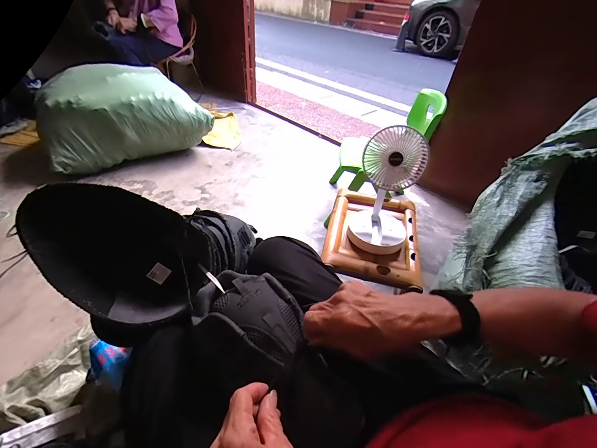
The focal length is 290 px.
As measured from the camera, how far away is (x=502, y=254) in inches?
23.09

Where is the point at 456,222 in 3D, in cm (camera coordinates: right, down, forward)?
(76.7, -0.8, 138.8)

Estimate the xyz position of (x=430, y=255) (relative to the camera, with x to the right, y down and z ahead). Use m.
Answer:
(0.561, 0.132, 1.219)

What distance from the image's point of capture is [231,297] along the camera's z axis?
13.65 inches

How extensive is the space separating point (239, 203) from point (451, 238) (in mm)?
981

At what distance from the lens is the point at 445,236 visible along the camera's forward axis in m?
1.309

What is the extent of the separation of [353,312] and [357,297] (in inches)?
0.82

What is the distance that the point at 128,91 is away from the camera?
1373mm

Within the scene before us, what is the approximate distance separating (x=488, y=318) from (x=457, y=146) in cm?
148.5

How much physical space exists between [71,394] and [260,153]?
1.390 m

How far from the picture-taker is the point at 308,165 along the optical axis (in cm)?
169.0

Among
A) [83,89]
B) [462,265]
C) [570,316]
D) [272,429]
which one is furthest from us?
[83,89]

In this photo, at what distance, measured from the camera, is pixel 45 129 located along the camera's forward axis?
1255 mm

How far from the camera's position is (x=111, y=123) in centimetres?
132.7

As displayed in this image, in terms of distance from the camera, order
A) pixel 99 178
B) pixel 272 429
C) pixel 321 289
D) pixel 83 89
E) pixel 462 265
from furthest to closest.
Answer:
pixel 99 178
pixel 83 89
pixel 462 265
pixel 321 289
pixel 272 429

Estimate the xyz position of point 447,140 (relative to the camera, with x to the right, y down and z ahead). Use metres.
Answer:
(0.770, -0.432, 1.475)

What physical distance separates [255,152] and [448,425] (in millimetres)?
1664

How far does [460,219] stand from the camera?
1412mm

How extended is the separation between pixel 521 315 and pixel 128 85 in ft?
5.576

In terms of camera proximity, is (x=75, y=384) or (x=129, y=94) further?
(x=129, y=94)

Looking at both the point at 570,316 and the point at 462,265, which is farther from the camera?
the point at 462,265

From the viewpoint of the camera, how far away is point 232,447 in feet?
0.706
